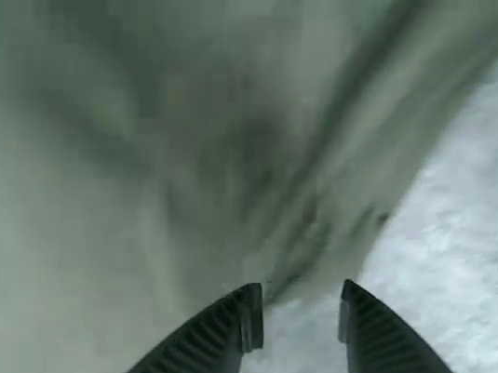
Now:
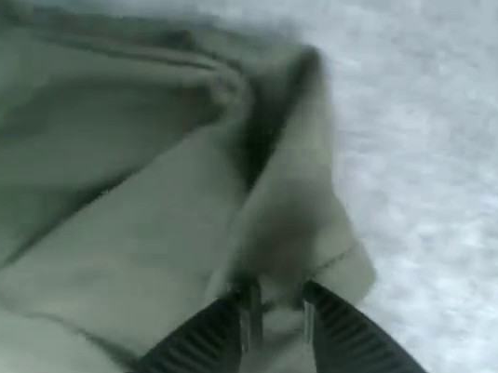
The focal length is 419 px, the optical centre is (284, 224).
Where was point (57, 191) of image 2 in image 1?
out of view
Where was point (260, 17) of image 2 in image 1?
out of view
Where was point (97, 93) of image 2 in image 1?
out of view
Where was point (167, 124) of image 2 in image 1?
out of view
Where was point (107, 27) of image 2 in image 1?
out of view
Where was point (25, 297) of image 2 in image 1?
out of view
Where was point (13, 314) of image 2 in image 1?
out of view
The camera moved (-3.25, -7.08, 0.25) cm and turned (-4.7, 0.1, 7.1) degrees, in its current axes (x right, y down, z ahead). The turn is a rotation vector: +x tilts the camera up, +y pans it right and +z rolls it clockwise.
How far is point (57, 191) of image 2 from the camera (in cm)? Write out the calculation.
Match in image 1: out of view, so can't triangulate
Depth ≈ 11.8 cm
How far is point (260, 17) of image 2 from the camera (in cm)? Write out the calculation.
Match in image 1: out of view, so can't triangulate
Depth ≈ 10.6 cm
